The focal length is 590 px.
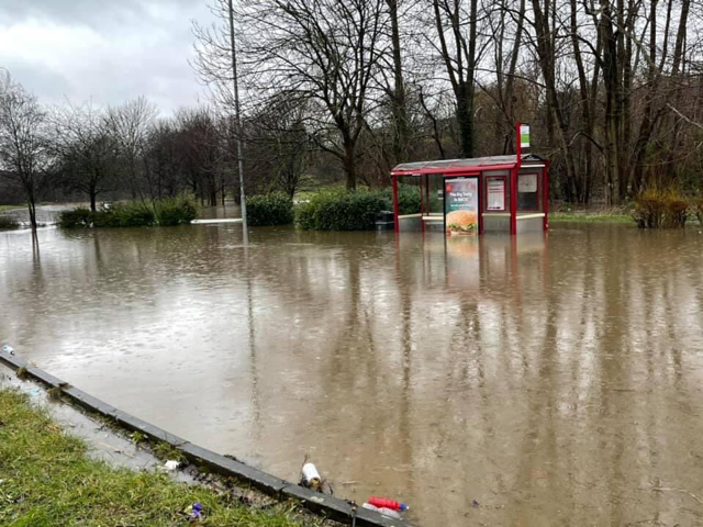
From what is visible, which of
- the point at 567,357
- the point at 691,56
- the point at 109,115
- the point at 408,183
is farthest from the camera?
the point at 109,115

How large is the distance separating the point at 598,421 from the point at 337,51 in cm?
2092

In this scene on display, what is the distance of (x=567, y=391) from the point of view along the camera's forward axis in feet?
16.2

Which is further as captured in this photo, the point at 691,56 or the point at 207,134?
the point at 207,134

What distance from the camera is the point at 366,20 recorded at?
2341 cm

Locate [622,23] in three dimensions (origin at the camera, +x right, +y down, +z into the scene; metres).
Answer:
(9.81, -8.69, 21.50)

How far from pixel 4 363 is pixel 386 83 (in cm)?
2196

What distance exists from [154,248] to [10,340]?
11.9m

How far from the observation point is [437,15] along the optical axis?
1059 inches

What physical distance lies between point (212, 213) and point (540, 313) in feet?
117

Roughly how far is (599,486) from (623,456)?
18.6 inches

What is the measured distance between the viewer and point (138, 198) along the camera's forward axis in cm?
3941

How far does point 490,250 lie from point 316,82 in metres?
11.5

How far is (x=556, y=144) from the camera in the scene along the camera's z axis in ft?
96.4

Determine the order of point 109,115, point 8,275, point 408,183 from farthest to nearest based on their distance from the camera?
point 109,115
point 408,183
point 8,275

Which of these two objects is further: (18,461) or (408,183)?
(408,183)

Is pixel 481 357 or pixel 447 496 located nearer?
pixel 447 496

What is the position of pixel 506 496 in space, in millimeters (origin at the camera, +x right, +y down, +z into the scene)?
(872, 1310, 3332)

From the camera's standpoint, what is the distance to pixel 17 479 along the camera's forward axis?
3.49 m

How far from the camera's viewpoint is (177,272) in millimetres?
13055

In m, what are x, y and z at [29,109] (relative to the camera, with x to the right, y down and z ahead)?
(-18.55, -8.88, 34.16)

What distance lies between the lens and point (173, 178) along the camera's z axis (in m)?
49.7

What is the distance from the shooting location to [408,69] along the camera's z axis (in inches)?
1045
